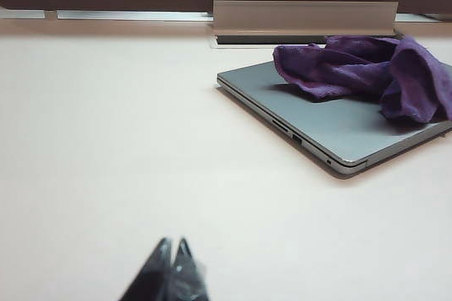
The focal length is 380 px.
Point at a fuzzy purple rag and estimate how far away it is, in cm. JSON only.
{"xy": [392, 70], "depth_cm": 40.5}
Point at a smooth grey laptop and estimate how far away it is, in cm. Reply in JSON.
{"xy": [344, 131], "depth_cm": 39.6}
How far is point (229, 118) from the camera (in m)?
0.450
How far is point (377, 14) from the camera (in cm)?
76.6
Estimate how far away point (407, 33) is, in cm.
76.4
